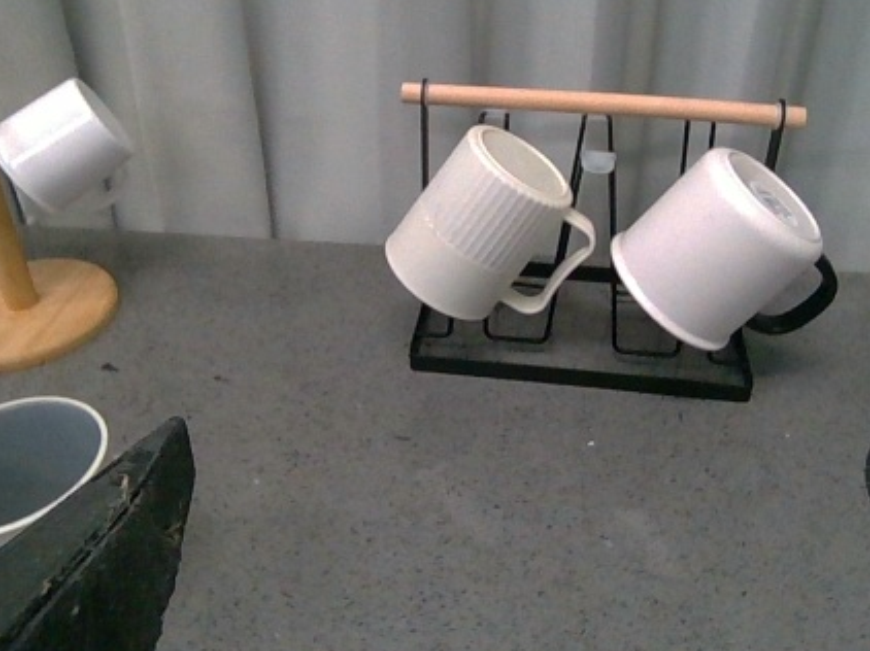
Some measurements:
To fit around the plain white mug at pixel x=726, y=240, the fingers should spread 11.2 cm.
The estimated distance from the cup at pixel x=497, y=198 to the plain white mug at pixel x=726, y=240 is 12.7 cm.
